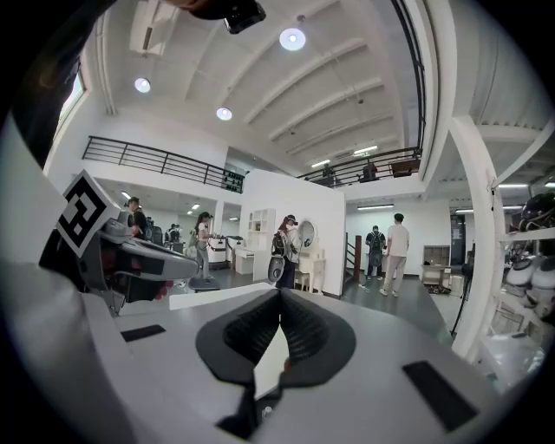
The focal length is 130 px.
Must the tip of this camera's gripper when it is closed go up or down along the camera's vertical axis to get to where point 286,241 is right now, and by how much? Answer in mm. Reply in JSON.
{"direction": "down", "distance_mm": 251}

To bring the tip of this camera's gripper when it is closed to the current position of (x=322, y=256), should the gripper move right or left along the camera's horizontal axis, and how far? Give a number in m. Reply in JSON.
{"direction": "right", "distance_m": 0.816}

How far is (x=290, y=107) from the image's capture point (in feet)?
14.693

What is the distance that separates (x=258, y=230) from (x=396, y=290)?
3.958 meters

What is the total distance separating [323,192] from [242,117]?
18.182ft

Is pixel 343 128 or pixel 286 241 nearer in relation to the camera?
pixel 286 241

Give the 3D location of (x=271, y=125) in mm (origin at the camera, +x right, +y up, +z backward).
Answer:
(-460, 4786, -5488)

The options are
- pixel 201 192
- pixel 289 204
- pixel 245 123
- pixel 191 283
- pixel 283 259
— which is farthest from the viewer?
pixel 245 123

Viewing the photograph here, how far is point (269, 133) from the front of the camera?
19.835 ft

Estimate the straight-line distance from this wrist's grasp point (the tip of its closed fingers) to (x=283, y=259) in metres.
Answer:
2.197

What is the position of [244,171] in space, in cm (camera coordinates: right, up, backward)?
(-214.2, 303.4, -711.1)

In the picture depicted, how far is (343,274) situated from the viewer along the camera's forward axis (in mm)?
2346

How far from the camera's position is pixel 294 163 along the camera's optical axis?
24.868 ft

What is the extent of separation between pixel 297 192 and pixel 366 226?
2.979 meters

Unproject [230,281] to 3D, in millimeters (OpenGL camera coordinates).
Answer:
(-1254, -1412, -2958)

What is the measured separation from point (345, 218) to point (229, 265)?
3.779 metres

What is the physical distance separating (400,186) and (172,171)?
6.973 metres

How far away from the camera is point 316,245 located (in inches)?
103.50

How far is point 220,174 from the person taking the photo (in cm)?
471.8

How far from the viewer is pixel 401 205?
344.0 centimetres

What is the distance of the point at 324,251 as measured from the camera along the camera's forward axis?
2547 mm

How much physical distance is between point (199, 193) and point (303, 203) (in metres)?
3.535

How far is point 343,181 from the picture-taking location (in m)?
4.642

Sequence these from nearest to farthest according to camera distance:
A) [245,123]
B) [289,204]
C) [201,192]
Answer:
1. [289,204]
2. [201,192]
3. [245,123]

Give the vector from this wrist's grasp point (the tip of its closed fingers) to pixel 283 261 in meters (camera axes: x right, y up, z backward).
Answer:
(0.038, -0.599, -2.120)

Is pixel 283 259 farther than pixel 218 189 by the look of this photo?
No

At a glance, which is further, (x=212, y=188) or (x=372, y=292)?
(x=212, y=188)
